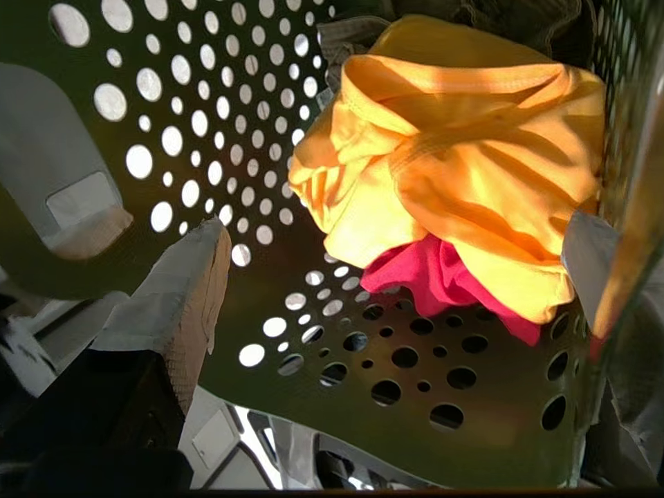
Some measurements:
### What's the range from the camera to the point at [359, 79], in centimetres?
The camera is 26.4 centimetres from the point at [359, 79].

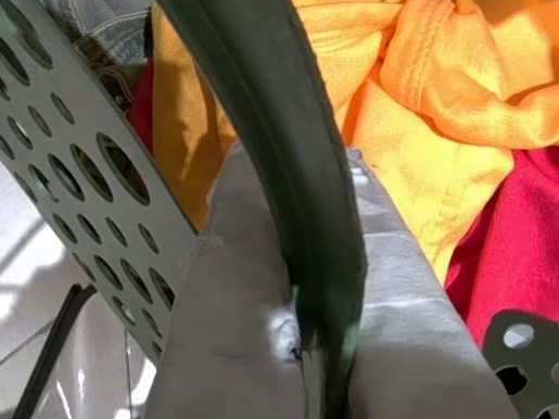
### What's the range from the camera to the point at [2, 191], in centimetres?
The camera is 72.6 centimetres from the point at [2, 191].

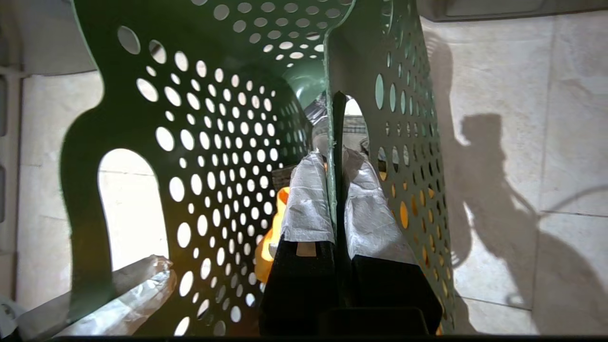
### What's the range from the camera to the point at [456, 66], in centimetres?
The camera is 50.2 centimetres from the point at [456, 66].

